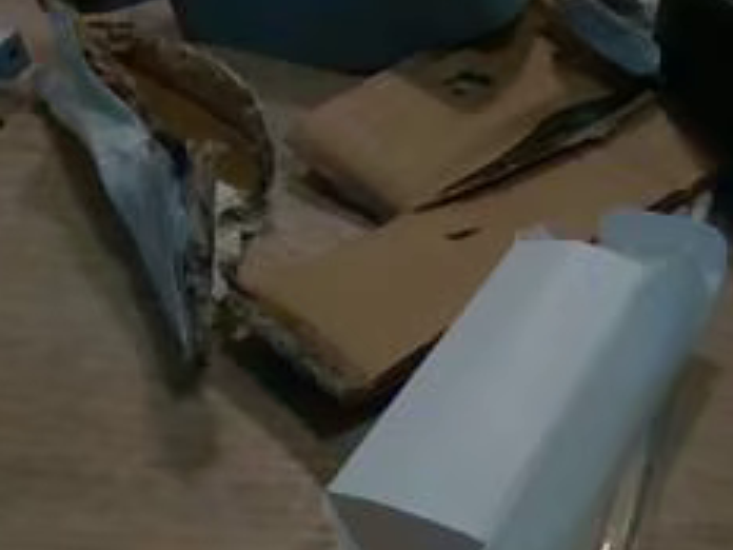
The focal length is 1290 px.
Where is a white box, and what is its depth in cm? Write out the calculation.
Pixel: (507, 453)
Edges: (390, 408), (593, 517)
Size in the image = sqrt((593 - 390)^2 + (517 - 408)^2) = 230 px
Real size: about 3.9 cm
Depth = focal length * real size / size in the image = 1290 * 3.9 / 230 = 21.9 cm
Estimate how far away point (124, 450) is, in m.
0.240
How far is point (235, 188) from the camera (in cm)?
26.6
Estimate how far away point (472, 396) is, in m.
0.219
